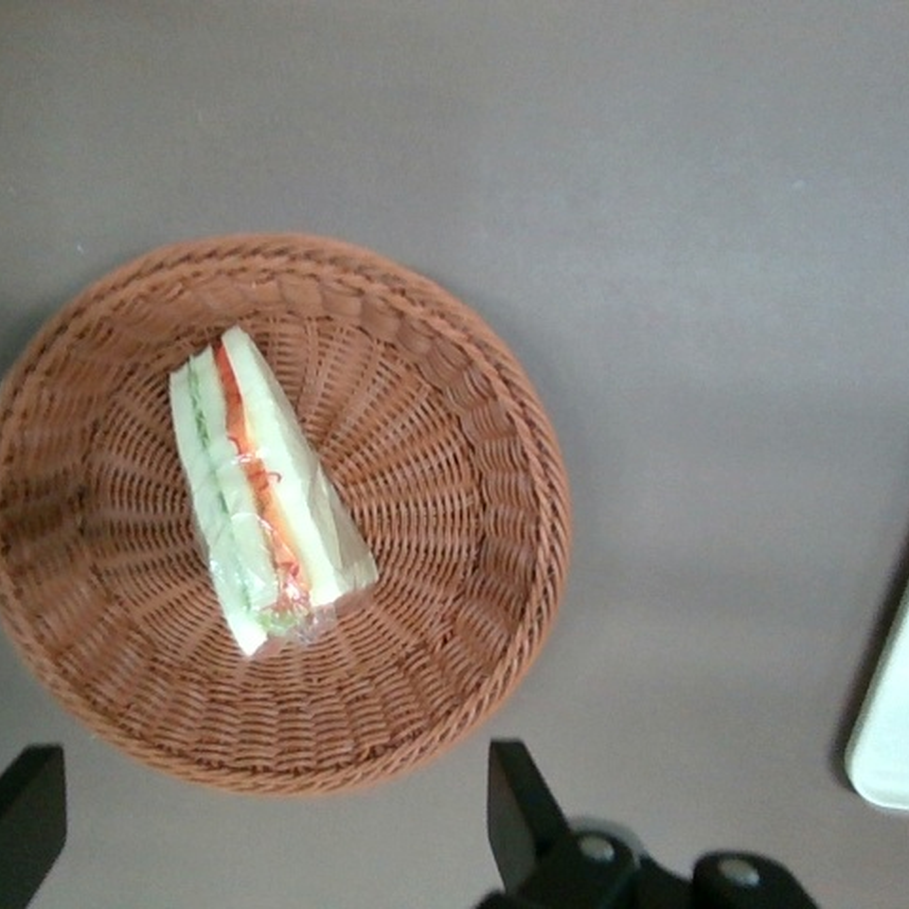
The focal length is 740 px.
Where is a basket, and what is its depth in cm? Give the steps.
Position in the image: (57, 569)
Opposite edges: (254, 237), (294, 795)
Apparent size = √((294 − 254)² + (795 − 237)²) = 559 px
Physical size ≈ 28.7 cm
Distance = focal length × physical size / apparent size = 740 × 28.7 / 559 = 38.0 cm
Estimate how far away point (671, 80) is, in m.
0.361
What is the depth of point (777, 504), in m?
0.416
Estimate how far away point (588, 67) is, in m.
0.359
